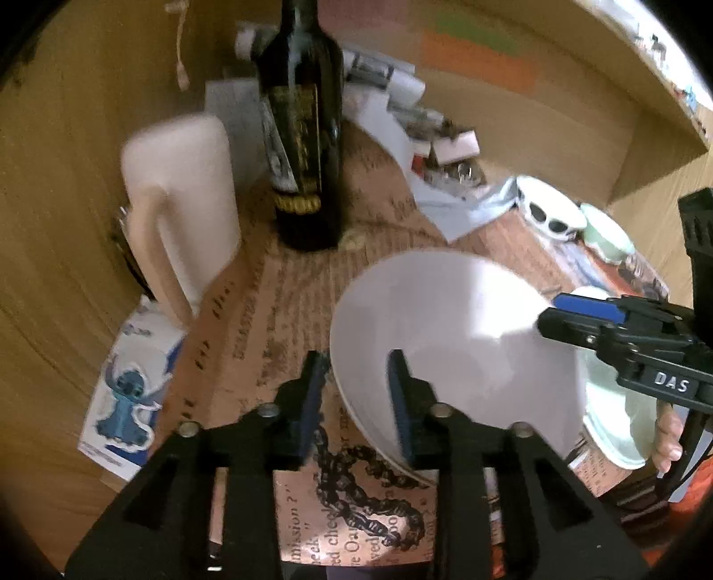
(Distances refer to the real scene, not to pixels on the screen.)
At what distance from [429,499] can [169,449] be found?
0.138m

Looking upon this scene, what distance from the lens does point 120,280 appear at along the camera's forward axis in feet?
0.495

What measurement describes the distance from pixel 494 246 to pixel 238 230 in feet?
0.940

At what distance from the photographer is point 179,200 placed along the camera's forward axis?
13.7 centimetres

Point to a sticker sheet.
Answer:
(129,393)

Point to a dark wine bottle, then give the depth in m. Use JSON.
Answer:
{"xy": [303, 133], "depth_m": 0.186}

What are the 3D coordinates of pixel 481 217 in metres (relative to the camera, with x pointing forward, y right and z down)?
(0.347, 0.178, -0.098)

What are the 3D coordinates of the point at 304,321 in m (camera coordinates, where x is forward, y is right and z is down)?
(0.208, -0.039, 0.026)

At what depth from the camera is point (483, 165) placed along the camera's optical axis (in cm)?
42.2

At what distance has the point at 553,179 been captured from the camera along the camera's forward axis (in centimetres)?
41.8

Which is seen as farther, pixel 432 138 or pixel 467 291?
pixel 432 138

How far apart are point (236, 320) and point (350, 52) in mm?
288

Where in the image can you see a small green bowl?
[608, 231]

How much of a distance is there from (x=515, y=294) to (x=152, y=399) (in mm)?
245

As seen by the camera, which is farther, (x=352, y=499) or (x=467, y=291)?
(x=467, y=291)

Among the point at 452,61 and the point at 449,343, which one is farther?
the point at 452,61

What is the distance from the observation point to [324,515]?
0.110 m

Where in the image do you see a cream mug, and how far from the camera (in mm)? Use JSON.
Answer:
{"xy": [183, 205], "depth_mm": 141}

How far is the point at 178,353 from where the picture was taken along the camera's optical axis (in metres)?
0.148

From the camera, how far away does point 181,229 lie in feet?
0.493

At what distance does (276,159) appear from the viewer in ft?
0.672

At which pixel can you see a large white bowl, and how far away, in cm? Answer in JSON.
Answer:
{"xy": [450, 353], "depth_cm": 16.1}
